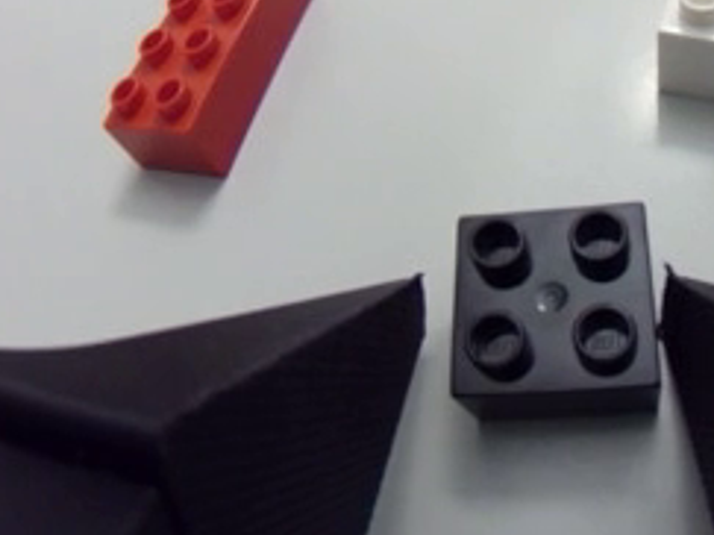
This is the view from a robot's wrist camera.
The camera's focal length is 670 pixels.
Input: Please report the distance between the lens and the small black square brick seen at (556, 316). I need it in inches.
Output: Approximately 3.9 inches.
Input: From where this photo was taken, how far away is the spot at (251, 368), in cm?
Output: Around 7.7 centimetres.
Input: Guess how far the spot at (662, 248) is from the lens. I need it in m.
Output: Depth: 0.114 metres.
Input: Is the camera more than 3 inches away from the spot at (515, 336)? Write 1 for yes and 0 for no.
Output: 1
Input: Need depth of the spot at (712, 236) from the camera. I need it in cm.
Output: Estimated at 11.1 centimetres.
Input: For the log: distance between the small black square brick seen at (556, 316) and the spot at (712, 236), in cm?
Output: Best guess: 3.9 centimetres.
